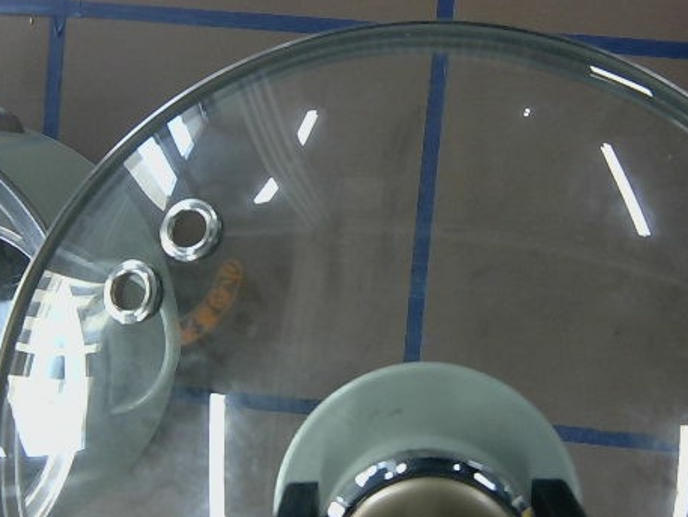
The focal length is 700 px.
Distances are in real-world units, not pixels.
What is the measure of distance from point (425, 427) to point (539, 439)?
0.025 m

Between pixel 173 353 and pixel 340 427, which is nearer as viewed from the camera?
pixel 340 427

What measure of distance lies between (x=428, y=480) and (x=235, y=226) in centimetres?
12.2

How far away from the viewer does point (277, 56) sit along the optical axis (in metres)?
0.201

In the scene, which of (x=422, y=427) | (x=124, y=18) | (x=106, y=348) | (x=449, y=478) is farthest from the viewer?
(x=124, y=18)

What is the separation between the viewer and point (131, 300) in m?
0.220

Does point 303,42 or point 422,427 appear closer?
point 422,427

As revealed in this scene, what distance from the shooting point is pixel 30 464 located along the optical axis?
209 mm

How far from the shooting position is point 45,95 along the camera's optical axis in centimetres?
44.8

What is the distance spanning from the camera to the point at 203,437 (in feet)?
0.814

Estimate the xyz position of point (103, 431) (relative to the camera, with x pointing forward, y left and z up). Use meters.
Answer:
(0.224, 0.076, -0.055)

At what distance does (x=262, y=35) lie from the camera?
42.9 centimetres

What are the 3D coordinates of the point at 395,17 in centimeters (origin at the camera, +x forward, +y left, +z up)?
(41.9, -3.1, 14.6)

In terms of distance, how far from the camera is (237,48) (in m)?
0.431

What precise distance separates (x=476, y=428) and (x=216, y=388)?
0.126 metres

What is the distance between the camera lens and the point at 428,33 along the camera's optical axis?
0.641 feet

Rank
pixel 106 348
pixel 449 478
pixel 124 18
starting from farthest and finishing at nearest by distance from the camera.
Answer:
pixel 124 18
pixel 106 348
pixel 449 478

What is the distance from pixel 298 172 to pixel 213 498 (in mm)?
117

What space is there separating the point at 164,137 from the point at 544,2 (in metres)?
0.289

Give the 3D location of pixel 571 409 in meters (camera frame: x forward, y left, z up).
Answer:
(0.410, -0.136, -0.090)

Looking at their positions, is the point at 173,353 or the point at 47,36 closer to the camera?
the point at 173,353

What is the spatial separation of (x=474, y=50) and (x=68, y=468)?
0.174 meters

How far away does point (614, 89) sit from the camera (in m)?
0.196
